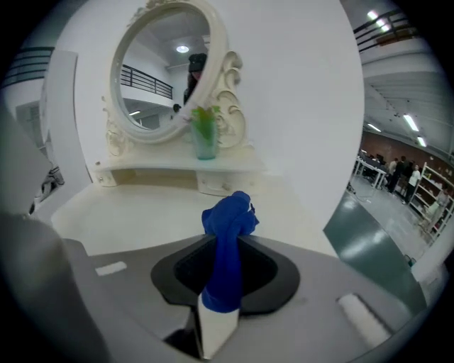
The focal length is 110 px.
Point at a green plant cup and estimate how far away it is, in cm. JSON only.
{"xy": [204, 136], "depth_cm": 26.1}
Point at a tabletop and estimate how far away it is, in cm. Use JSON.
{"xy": [149, 216], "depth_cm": 22.3}
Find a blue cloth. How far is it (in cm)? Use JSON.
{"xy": [228, 225], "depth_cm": 10.3}
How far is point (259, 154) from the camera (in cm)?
35.3
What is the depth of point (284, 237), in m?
0.185
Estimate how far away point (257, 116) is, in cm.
28.9
